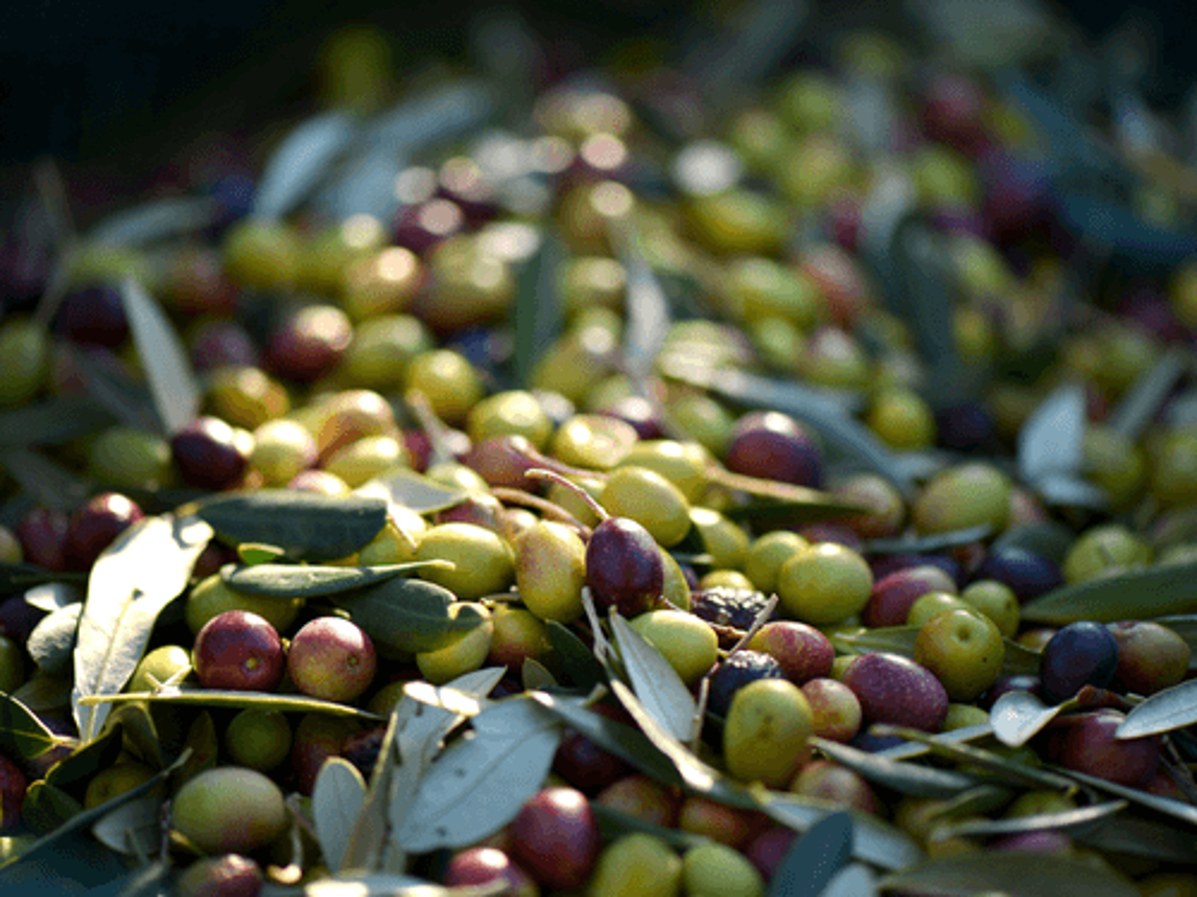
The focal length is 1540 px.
Along the viewing direction, how far away is the ripe dark olive at pixel (x=623, y=568)? -> 0.285 metres
The olive leaf at pixel (x=231, y=702) from the unripe green olive at pixel (x=551, y=570), distance? -> 0.063 metres
I'd like the distance from the camera to the olive stem at pixel (x=570, y=486). -> 0.305 metres
